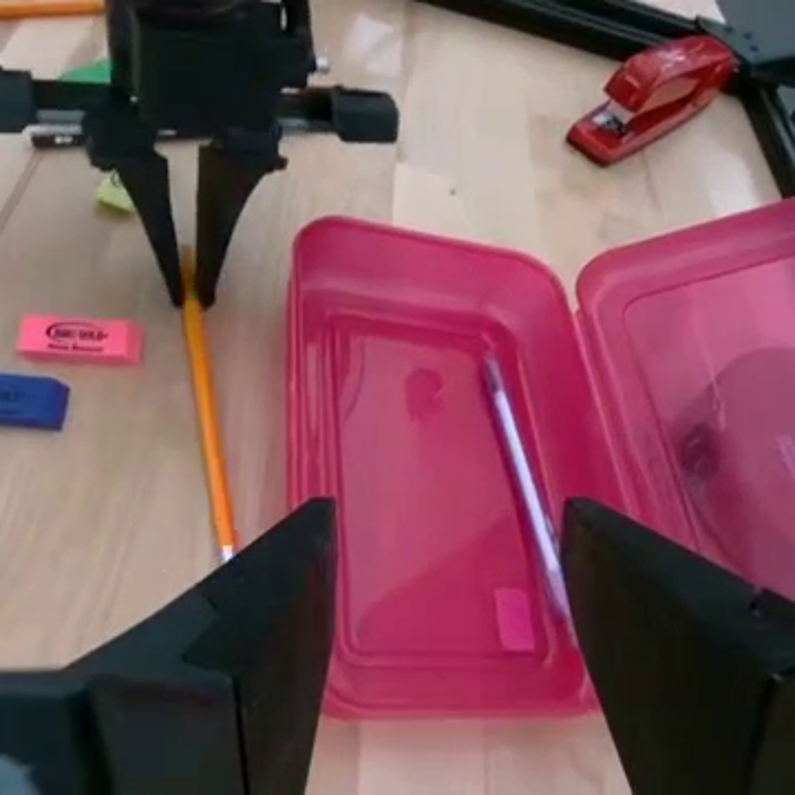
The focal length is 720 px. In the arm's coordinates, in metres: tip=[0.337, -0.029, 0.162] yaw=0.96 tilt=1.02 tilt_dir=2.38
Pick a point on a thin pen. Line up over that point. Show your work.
Thin pen: at (524, 491)
Spot straight below the gripper: (290, 750)
Error right in the picture: about 0.095 m
Error up in the picture: about 0.109 m
Picture right, in the arm's axes = (cos(yaw), sin(yaw)) = (cos(0.96), sin(0.96)) = (0.574, 0.819)
Picture up, in the arm's axes = (-sin(yaw), cos(yaw)) = (-0.819, 0.574)
Move = error right * picture right + error up * picture up = 0.095 * (0.574, 0.819) + 0.109 * (-0.819, 0.574) = (-0.035, 0.140) m
Goal = tip + move = (0.337, -0.029) + (-0.035, 0.140) = (0.302, 0.111) m
Distance to move = sqrt((-0.035)^2 + 0.140^2) = 0.144 m
Lined up to begin with (within 0.02 m)? 0.144 >= 0.02, so no
